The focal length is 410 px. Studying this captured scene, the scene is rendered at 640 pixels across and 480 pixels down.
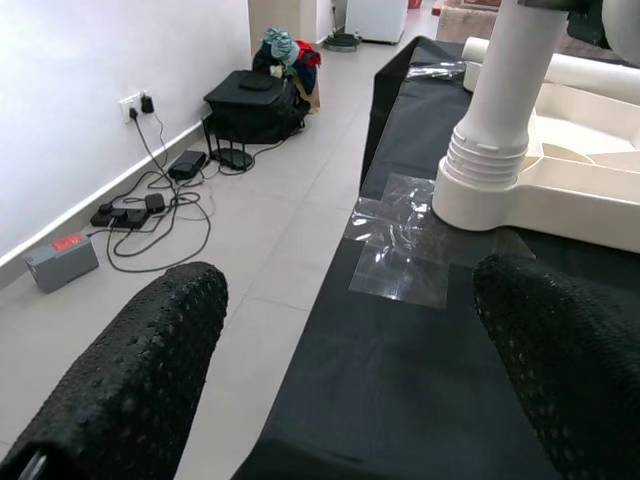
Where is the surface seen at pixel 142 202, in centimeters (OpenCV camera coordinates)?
(-65.7, -13.4, 147.8)

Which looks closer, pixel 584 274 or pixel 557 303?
pixel 557 303

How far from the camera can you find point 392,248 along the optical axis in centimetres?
27.2

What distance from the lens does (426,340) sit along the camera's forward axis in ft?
0.69

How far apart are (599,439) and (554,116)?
1.692ft

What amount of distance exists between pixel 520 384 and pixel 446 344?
0.416ft

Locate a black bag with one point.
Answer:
(255, 103)

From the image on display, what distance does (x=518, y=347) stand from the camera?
8.3cm

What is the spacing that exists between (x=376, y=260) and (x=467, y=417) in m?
0.11

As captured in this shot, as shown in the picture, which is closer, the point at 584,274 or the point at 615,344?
the point at 615,344

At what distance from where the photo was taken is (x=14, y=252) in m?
1.16

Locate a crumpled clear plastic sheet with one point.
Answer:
(405,241)

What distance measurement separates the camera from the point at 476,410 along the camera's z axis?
0.579 ft

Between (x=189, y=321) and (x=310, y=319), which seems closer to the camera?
(x=189, y=321)

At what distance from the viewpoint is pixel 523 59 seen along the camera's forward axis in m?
0.23

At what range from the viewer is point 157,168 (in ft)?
5.40

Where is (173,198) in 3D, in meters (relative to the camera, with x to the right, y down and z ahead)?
(-0.562, -0.153, 1.529)

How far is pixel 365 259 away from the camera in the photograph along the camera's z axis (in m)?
0.26

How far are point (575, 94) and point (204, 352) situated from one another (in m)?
0.53
